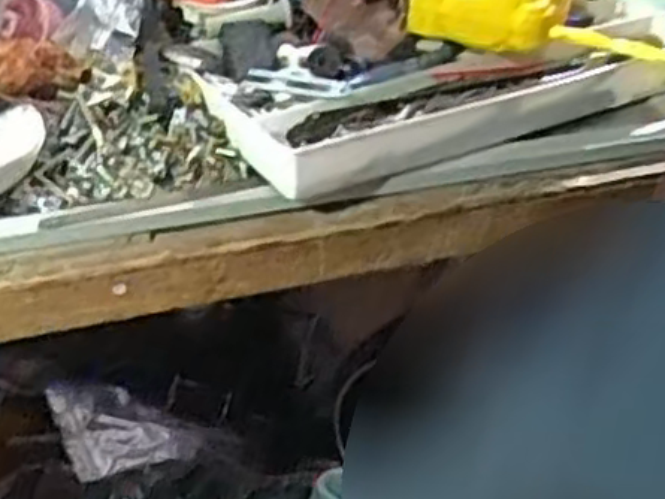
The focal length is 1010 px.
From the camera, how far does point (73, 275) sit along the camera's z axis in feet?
1.525

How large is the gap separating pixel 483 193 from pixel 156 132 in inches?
6.65

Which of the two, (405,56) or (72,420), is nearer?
(405,56)

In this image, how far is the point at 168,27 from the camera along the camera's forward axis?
0.573m

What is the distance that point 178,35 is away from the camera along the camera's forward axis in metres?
0.571

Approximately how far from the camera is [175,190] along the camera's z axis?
49.5 cm

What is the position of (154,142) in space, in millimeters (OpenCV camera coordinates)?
(-90, -54, 516)

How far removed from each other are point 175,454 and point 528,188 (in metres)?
0.354

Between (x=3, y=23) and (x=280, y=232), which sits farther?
(x=3, y=23)

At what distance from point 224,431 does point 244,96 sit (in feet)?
1.105

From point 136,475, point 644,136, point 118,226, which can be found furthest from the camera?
point 136,475

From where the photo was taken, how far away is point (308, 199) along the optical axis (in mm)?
489

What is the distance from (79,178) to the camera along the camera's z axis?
0.495 m

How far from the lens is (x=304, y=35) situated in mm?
562

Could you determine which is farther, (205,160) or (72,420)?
(72,420)

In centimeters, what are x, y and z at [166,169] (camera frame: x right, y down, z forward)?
(-8.3, -4.0, 50.8)

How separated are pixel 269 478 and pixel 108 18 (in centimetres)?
36.9

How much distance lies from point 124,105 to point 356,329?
1.191 feet

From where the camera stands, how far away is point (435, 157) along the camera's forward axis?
0.507 meters

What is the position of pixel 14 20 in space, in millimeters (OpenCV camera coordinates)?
(-171, -123, 549)

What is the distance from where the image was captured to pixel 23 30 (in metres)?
0.556

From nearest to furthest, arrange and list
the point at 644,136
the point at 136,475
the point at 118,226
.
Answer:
the point at 118,226, the point at 644,136, the point at 136,475

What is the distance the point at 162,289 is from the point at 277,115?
105mm
